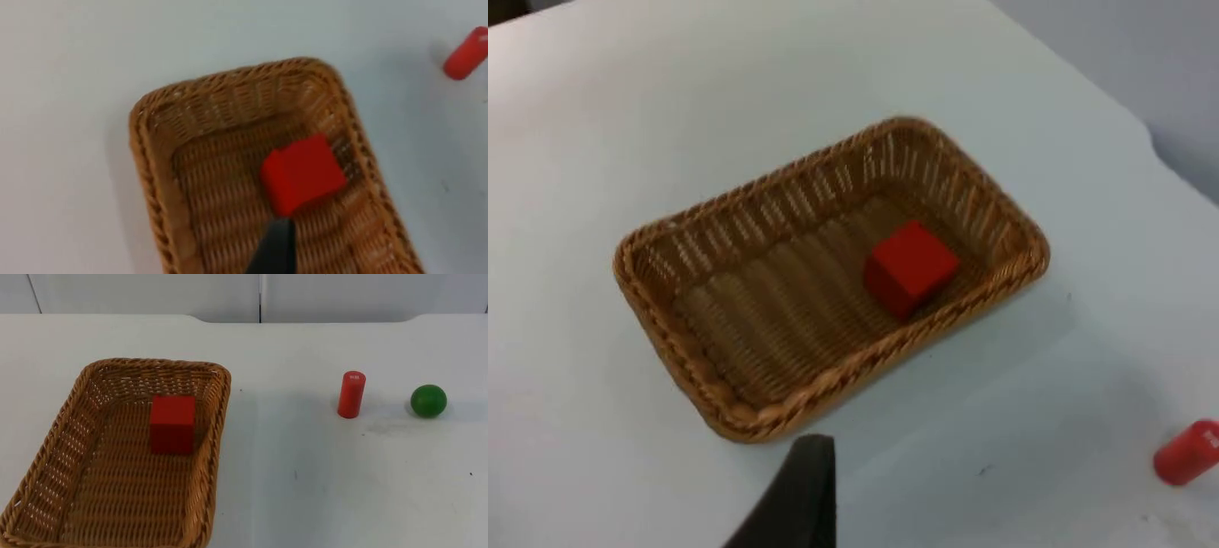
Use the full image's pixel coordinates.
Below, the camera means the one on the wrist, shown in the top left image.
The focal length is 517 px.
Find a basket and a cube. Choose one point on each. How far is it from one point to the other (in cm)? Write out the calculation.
Basket: at (229, 79), depth ≈ 44.9 cm
Cube: at (302, 172), depth ≈ 41.7 cm
Offset across the image ≈ 9.8 cm
Depth offset = 44.9 − 41.7 = 3.2 cm
Total distance = √(offset across the image² + depth offset²) = √(9.8² + 3.2²) = 10.3 cm
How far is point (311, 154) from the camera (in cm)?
42.6
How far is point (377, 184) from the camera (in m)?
0.429
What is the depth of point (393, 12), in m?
0.594
